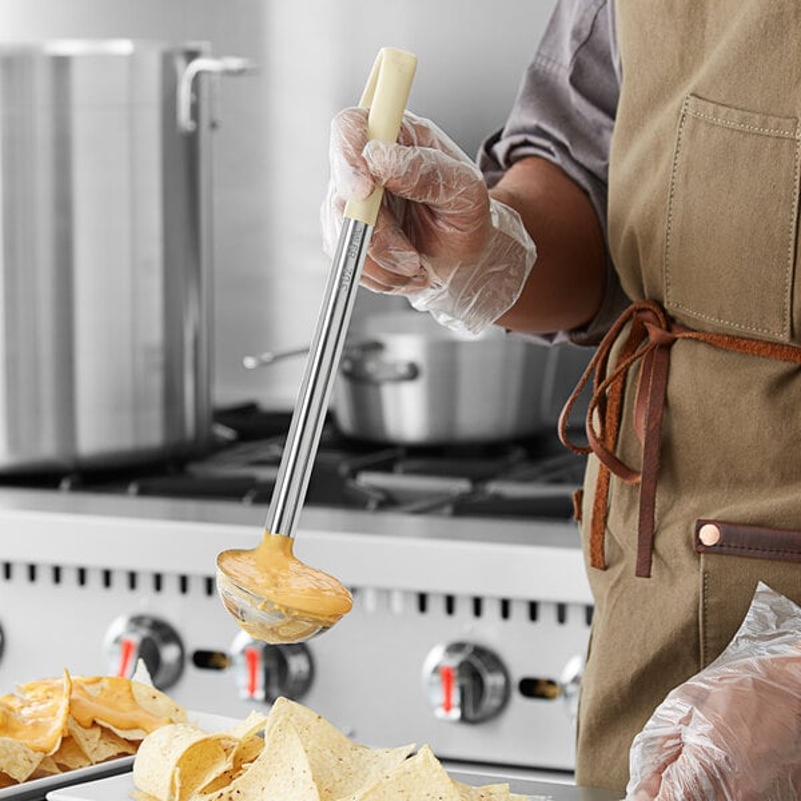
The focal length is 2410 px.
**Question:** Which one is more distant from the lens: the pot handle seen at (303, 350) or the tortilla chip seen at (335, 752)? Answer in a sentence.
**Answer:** Of the pot handle seen at (303, 350) and the tortilla chip seen at (335, 752), the one with the larger depth is the pot handle.

